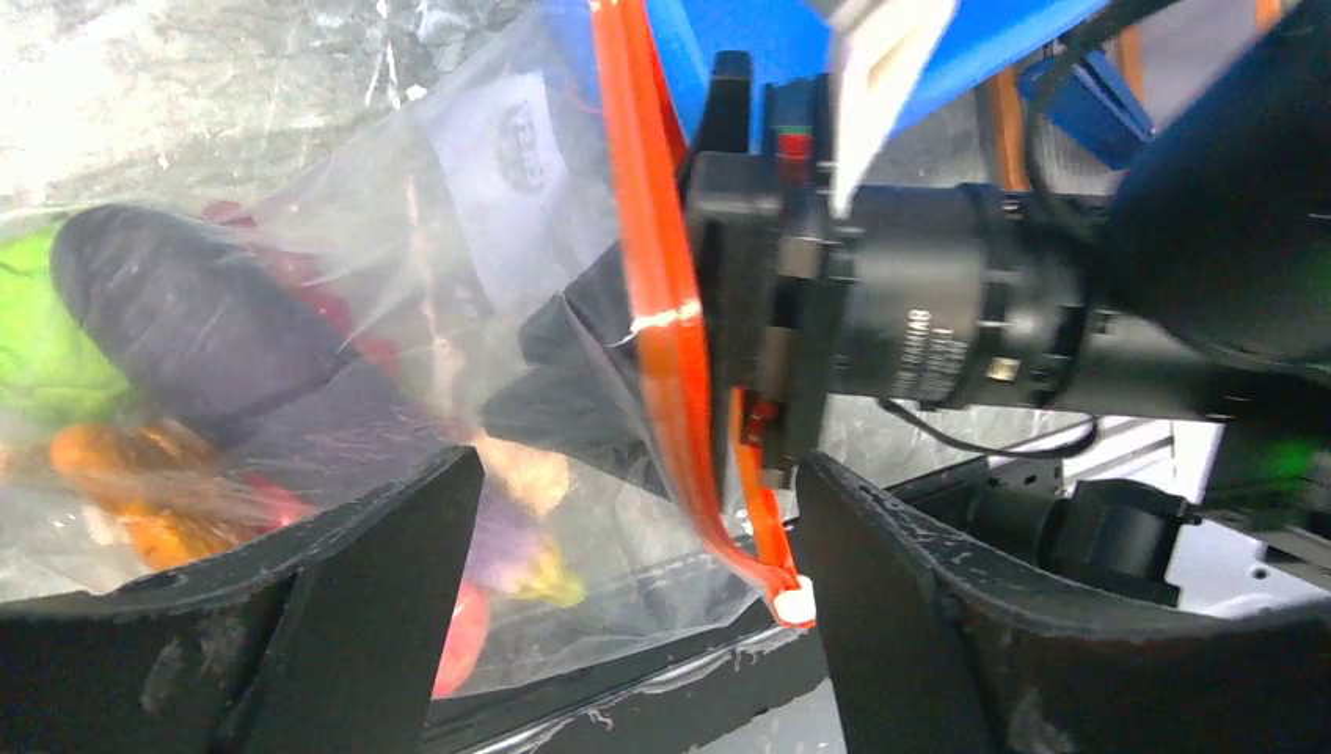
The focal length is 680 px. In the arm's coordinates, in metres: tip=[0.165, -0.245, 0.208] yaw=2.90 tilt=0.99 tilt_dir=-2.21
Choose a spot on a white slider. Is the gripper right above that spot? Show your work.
White slider: at (889, 30)
Going straight down, the gripper lands at: (441, 412)
Error right in the image ≈ 0.029 m
Error up in the image ≈ 0.083 m
Image right, in the arm's axes = (cos(yaw), sin(yaw)) = (cos(2.90), sin(2.90)) = (-0.971, 0.239)
Image up, in the arm's axes = (-sin(yaw), cos(yaw)) = (-0.239, -0.971)
Move = error right × image right + error up × image up = 0.029 × (-0.971, 0.239) + 0.083 × (-0.239, -0.971) = (-0.048, -0.074) m
New position = tip + move = (0.165, -0.245) + (-0.048, -0.074) = (0.117, -0.319) m
Length of the move = √((-0.048)² + (-0.074)²) = 0.088 m
Lined up (within 0.02 m)? 0.088 ≥ 0.02, so no
